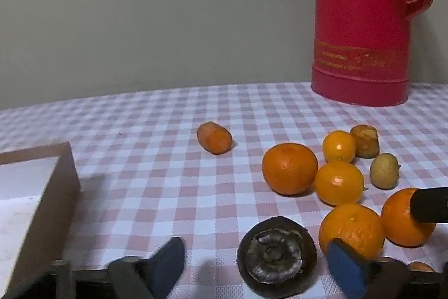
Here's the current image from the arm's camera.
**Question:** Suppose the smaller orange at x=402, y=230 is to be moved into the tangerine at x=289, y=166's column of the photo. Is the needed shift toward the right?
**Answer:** No

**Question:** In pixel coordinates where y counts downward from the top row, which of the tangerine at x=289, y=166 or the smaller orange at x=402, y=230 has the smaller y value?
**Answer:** The tangerine

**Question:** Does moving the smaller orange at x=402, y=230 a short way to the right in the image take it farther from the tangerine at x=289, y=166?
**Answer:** Yes

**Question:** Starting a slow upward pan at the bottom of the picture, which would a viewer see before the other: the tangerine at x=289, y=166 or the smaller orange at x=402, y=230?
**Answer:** The smaller orange

